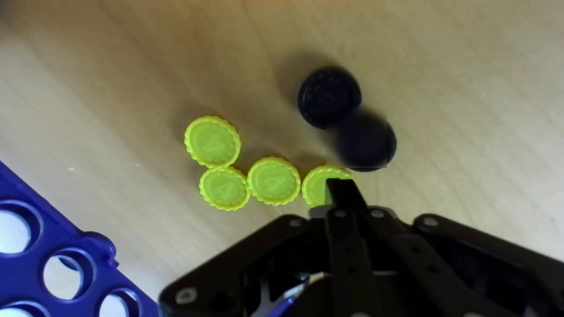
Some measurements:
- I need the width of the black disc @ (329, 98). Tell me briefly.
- To fit around the black disc @ (329, 98), the fingers should spread 31 millimeters.
